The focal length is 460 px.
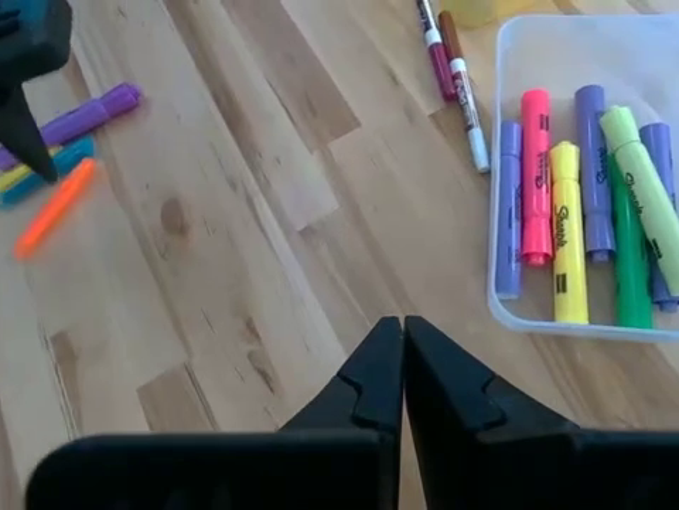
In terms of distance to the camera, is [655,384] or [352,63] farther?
[352,63]

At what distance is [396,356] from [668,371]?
25.2 cm

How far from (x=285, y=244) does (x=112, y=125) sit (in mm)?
181

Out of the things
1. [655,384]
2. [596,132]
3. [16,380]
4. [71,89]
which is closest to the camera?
[655,384]

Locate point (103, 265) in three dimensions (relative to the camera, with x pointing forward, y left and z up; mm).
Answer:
(334, 167, -8)

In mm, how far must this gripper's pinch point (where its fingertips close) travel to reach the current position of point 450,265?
193

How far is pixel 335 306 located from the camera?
297 mm

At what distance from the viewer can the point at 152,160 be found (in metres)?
0.356

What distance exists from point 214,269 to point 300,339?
7.9 cm

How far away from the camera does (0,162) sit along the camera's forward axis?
14.38 inches

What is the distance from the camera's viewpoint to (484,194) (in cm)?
30.4

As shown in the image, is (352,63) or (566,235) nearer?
(566,235)

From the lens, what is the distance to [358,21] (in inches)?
14.38

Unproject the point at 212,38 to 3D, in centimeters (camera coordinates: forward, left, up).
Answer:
(38.4, 10.4, 17.8)

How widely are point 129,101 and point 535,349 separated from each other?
1.130 feet

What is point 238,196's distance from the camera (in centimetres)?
33.4

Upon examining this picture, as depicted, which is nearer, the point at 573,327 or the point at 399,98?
the point at 573,327

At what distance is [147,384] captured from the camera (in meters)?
0.301

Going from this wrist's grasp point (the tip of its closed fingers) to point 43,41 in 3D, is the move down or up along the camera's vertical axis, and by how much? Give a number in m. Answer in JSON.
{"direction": "up", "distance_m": 0.115}

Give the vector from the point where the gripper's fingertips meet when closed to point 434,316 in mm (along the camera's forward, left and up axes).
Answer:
(176, -44, -20)

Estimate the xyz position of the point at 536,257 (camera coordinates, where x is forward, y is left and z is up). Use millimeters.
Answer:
(272, -120, -1)

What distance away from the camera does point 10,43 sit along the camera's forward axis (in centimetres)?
21.3

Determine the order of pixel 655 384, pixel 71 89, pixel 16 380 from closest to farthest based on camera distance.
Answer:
1. pixel 655 384
2. pixel 16 380
3. pixel 71 89

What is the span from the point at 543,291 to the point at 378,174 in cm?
13.3

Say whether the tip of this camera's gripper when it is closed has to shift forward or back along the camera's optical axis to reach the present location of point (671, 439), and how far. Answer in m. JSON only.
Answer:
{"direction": "back", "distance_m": 0.075}

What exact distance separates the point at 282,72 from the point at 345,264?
0.546 feet

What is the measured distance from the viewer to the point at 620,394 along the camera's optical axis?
253mm
